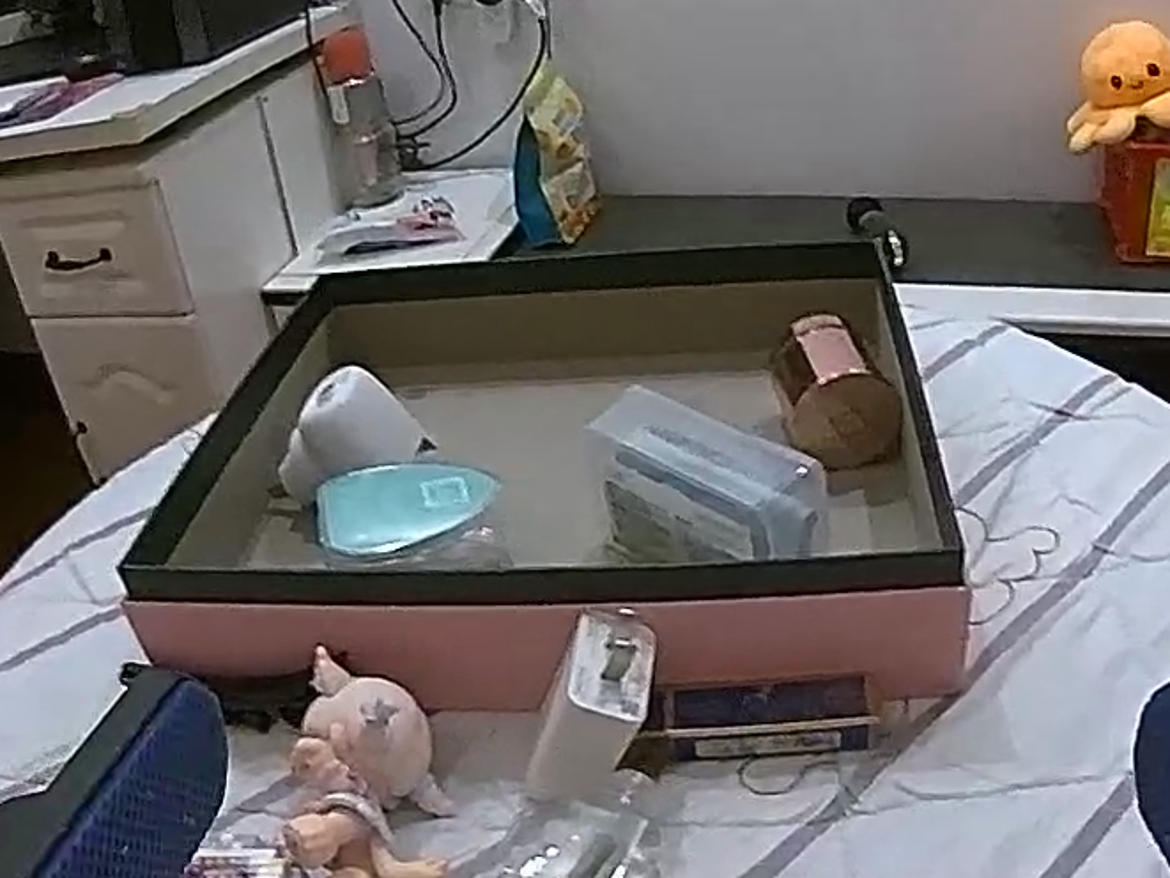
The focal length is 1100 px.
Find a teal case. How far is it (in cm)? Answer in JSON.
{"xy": [400, 514], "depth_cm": 38.2}
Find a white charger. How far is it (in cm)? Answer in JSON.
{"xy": [593, 696], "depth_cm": 29.4}
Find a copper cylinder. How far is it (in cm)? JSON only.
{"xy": [838, 392], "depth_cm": 42.8}
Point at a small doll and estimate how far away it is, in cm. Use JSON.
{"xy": [365, 785], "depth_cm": 29.3}
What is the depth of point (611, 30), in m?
1.50
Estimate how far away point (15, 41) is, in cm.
164.0
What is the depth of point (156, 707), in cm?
9.6
